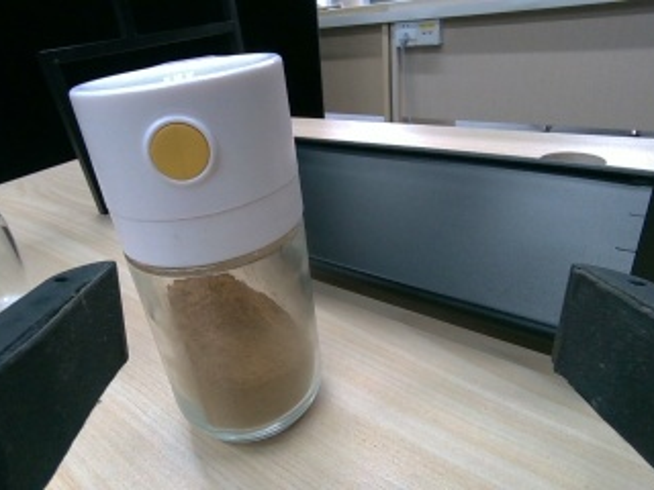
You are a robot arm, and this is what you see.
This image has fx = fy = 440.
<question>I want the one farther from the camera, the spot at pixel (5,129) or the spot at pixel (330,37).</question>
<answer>The spot at pixel (330,37).</answer>
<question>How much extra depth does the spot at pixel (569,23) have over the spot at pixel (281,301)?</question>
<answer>121 cm.</answer>
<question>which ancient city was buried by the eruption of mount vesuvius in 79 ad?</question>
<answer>pompeii was buried by that eruption, along with nearby towns like herculaneum.</answer>
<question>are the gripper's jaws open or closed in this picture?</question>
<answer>wide open</answer>
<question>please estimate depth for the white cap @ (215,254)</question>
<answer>12 cm.</answer>
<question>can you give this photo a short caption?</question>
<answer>a glass jar of brown powder with a white lid stands on a light wood table.</answer>
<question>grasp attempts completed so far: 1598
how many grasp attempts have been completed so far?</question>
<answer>1598 attempts</answer>
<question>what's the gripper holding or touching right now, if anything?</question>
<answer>it doesn't look like it's holding anything.</answer>
